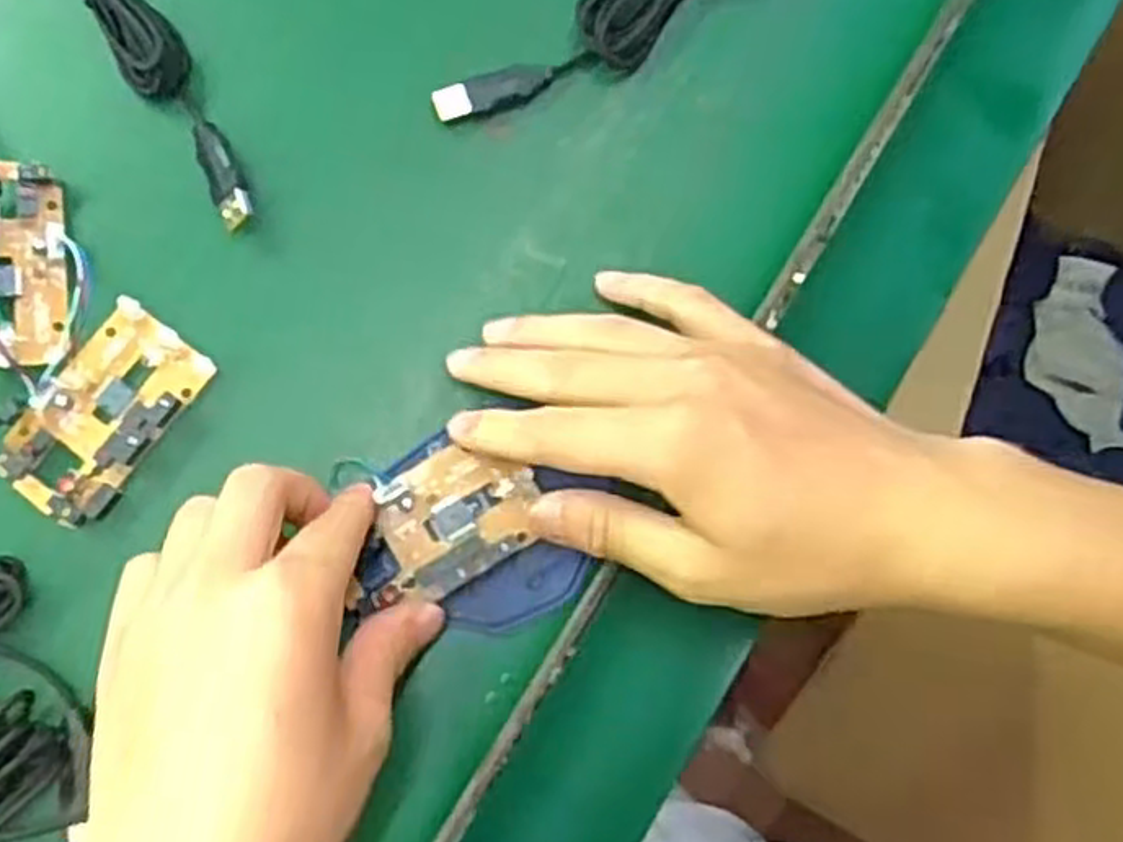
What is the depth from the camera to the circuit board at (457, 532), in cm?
38.4
